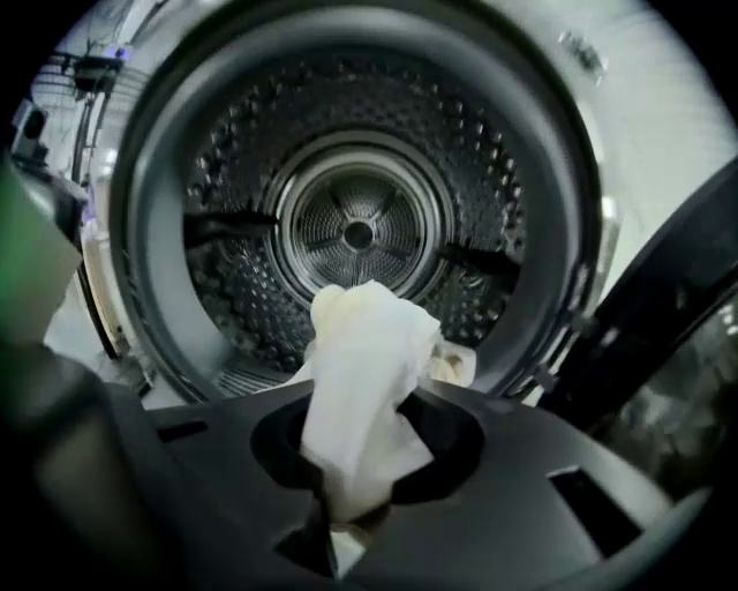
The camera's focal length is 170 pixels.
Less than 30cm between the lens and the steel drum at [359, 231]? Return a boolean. false
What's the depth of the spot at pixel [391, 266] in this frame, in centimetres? 55cm
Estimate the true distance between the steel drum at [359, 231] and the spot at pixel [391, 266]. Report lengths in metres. 0.15m
